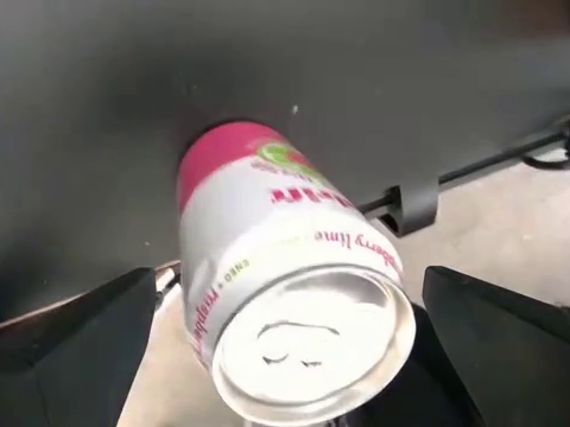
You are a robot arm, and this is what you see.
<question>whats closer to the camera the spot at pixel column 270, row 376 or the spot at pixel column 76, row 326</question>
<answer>spot at pixel column 76, row 326</answer>
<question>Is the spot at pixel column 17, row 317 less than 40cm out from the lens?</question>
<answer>yes</answer>
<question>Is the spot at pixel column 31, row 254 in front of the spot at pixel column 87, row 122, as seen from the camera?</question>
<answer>no</answer>
